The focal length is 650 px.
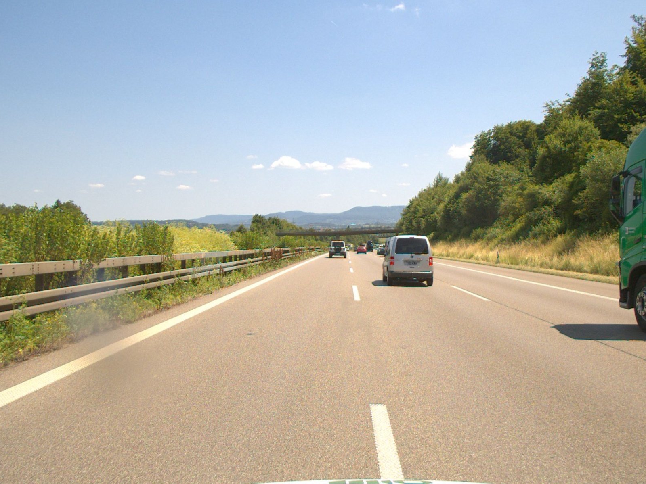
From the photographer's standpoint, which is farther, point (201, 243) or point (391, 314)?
point (201, 243)

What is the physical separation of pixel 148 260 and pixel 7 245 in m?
5.48

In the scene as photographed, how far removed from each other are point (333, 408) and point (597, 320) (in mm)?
9136

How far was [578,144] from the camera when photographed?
175ft

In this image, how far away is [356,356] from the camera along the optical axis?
28.8 feet

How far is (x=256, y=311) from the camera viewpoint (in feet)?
47.7

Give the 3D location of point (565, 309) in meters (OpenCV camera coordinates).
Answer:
(5.76, 1.54, 15.27)

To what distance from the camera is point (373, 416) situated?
5857 millimetres

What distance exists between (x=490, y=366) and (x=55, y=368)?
5.31 meters

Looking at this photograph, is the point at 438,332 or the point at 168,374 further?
the point at 438,332

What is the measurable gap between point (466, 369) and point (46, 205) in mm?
7211

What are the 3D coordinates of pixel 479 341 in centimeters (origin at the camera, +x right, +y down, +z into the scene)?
(249, 150, 1027)

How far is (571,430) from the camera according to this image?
5.40 m

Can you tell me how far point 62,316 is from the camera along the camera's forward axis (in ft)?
32.9

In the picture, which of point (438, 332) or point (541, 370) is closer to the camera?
point (541, 370)

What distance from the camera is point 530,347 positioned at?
31.8ft

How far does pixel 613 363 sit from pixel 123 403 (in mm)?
6058

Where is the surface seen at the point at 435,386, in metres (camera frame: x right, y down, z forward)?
(1.22, 1.49, 6.99)

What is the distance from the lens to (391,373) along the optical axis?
301 inches

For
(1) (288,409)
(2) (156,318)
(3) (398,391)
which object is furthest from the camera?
(2) (156,318)

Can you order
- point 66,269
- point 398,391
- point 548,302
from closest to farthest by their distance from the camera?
point 398,391
point 66,269
point 548,302

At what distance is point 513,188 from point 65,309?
244ft

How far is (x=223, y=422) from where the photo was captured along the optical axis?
5.59 metres
